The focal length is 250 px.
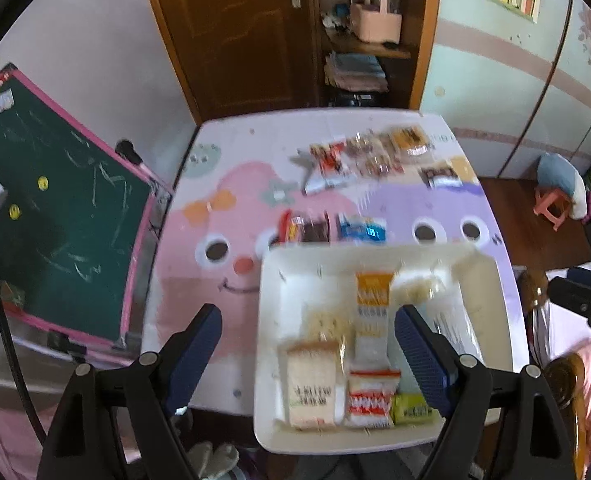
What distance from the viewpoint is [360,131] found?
53.5 centimetres

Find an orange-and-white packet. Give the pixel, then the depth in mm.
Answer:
(373, 299), 303 mm

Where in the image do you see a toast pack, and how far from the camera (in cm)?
(311, 382), 27.6 cm

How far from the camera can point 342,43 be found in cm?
79.3

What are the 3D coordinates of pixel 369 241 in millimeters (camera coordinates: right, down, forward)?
(117, 2, 390)

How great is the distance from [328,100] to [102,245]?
54.52 inches

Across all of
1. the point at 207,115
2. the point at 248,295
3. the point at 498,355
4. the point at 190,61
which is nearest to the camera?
the point at 498,355

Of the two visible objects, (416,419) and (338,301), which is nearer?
(416,419)

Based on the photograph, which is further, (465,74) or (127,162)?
(465,74)

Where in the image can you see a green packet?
[412,409]

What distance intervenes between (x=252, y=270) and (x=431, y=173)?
1.254ft

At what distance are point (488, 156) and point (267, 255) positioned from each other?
1.475 meters

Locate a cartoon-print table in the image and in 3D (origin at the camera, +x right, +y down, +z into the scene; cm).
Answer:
(208,258), at (-14.9, 3.2, 41.7)

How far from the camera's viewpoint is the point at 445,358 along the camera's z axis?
69 mm

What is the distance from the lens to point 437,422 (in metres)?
0.224

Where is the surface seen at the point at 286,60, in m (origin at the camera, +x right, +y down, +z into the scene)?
(-0.066, -1.050, 1.219)

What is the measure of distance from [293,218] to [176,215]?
24.3 centimetres

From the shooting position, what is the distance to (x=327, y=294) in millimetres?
362

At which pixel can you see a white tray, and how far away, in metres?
(266,332), 0.288 metres

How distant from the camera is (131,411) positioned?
0.049 metres

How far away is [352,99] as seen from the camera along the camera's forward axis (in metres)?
1.112

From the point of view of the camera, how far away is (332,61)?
3.607 ft

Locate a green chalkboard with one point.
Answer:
(72,217)
